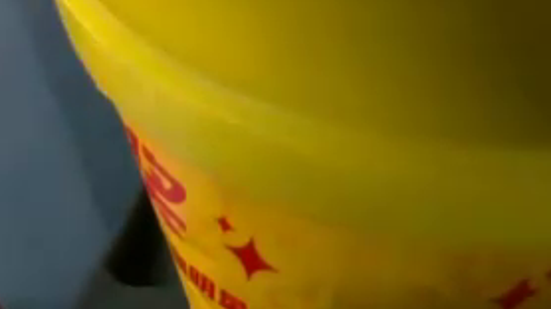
which nearer point (x=14, y=48) vs point (x=108, y=208)	Point (x=108, y=208)
point (x=54, y=52) z-depth	37.2 centimeters
depth at point (x=66, y=98)	35.1 centimeters
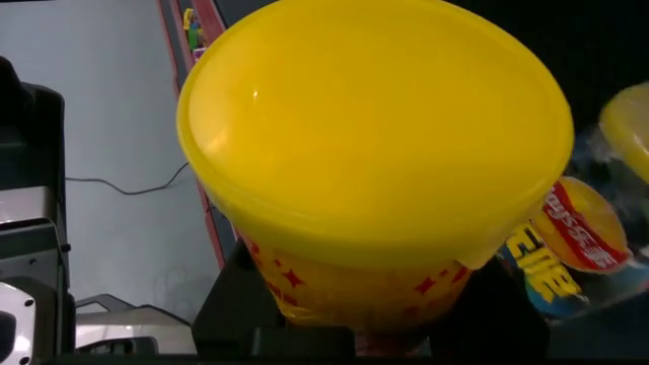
which nearer point (x=153, y=295) vs point (x=158, y=198)	Point (x=153, y=295)
point (x=143, y=60) z-depth	161.2 centimeters
depth at point (x=129, y=30)	170.6 centimeters
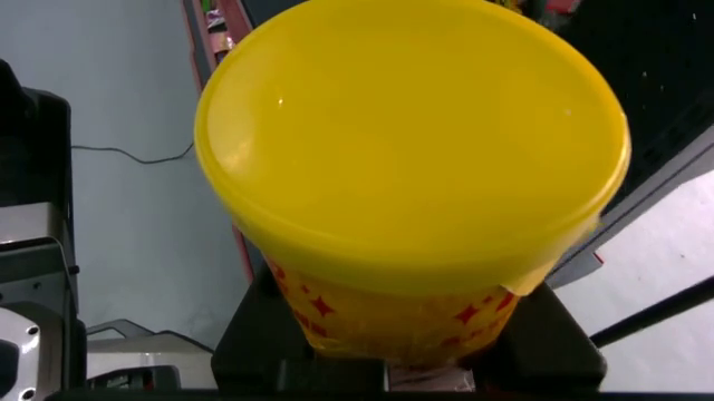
which nearer point (x=25, y=20) vs point (x=86, y=262)	Point (x=86, y=262)
point (x=598, y=295) z-depth	137.0 centimeters
depth at point (x=202, y=213)	129.9 centimeters
